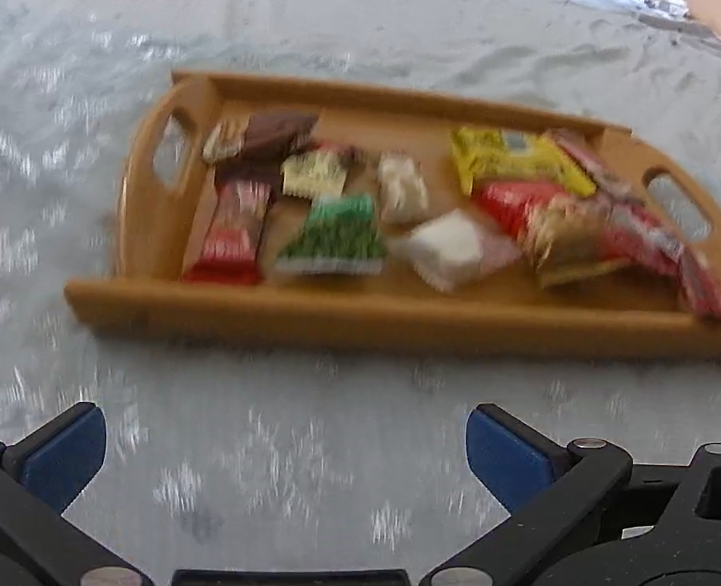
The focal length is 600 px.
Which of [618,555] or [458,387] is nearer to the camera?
[618,555]

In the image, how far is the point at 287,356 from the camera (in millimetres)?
242

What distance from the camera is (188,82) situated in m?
0.37

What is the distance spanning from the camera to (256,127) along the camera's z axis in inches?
14.02

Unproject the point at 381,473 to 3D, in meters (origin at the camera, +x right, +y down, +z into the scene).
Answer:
(0.008, 0.064, 0.207)

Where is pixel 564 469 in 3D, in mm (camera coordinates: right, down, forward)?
(38, 32, 101)

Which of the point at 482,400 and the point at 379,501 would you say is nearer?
the point at 379,501

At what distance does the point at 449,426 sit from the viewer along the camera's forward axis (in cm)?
22.9

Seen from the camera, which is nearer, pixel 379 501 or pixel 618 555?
pixel 618 555

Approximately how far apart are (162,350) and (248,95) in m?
0.25

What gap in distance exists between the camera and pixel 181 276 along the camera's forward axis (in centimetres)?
26.3

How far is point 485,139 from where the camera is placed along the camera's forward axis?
0.38 meters

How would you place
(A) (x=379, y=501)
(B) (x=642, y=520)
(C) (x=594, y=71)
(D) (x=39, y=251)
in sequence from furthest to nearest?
(C) (x=594, y=71) > (D) (x=39, y=251) > (A) (x=379, y=501) > (B) (x=642, y=520)

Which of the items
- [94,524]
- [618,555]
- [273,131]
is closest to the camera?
[618,555]

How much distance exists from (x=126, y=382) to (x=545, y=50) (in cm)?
64.9

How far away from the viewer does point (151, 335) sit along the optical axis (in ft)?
0.77

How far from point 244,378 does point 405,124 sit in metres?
0.26

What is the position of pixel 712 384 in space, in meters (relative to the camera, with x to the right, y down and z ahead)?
(0.184, 0.049, 0.269)

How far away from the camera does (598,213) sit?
0.29 m

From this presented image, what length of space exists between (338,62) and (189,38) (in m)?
0.15

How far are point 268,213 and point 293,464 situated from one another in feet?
0.47

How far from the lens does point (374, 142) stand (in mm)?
393

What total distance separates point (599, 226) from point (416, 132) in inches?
6.83
